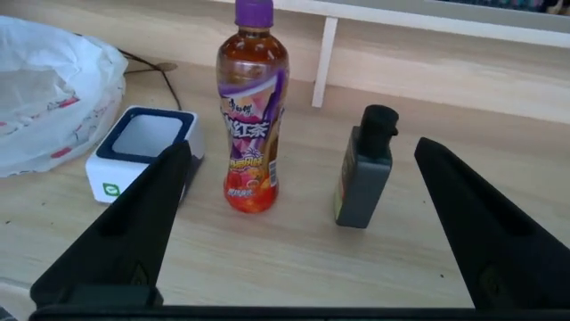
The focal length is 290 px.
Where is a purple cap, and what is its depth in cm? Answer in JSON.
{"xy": [255, 13], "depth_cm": 21.1}
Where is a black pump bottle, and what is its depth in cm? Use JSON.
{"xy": [364, 174], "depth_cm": 27.3}
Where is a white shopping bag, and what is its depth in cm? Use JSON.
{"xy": [44, 89], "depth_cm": 49.3}
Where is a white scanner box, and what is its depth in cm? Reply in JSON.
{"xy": [142, 152], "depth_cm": 31.0}
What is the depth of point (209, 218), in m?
0.325
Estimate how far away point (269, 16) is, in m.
0.218
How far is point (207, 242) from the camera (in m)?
0.301
